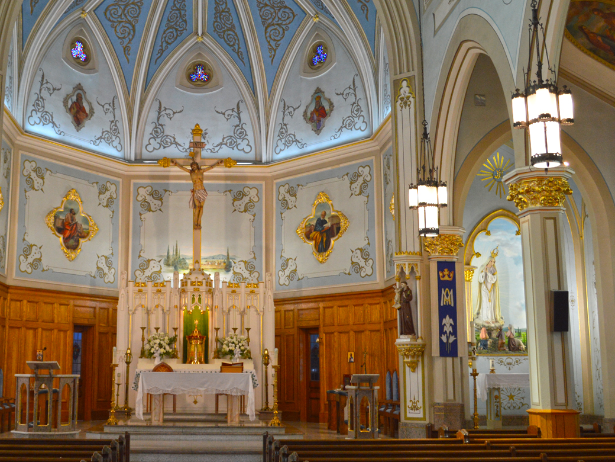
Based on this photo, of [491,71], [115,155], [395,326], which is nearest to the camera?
[491,71]

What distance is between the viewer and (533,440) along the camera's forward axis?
770 centimetres

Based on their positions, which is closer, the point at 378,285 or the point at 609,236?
the point at 609,236

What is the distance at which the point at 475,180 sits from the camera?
17696 mm

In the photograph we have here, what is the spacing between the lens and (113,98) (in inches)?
772

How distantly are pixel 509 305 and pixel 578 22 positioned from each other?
676 centimetres

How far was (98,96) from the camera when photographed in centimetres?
1940

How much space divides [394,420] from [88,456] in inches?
345

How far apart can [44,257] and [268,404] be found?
5.86 m

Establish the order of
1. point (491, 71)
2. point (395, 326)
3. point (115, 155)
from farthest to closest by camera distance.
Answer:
point (115, 155) → point (395, 326) → point (491, 71)

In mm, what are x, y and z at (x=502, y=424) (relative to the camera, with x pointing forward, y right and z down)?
(16869, 3898, 3880)

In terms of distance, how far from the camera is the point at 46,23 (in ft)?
56.3

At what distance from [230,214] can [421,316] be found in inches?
289

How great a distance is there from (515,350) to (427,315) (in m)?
4.44

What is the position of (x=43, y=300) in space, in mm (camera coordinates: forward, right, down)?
(17227, -5708, 1507)

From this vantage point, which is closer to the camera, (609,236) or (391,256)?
(609,236)

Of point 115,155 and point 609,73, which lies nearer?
point 609,73

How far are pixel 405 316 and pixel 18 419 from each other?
6259mm

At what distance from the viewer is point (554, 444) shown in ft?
23.4

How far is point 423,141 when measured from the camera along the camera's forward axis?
13.5 metres

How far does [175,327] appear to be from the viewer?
17507 mm

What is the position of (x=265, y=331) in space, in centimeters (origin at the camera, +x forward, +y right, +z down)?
(1770, -91, 219)

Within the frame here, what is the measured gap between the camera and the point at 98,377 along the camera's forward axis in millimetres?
18002
